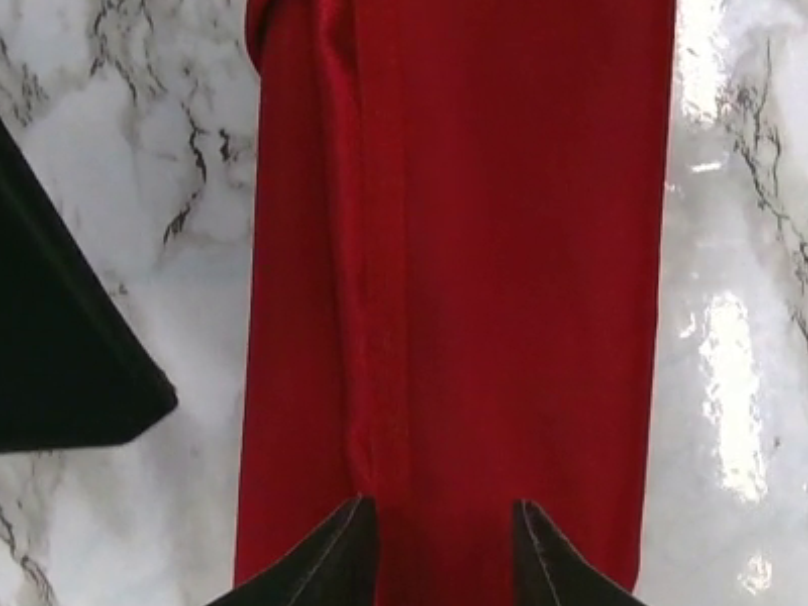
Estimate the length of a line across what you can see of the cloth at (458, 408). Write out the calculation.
True span ≈ 9.0 cm
Endpoints: (248, 404), (648, 412)
Span in pixels = √((648 - 248)² + (412 - 404)²) = 400 px
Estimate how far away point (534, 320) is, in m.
0.168
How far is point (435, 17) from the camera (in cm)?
15.7
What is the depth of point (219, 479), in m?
0.191
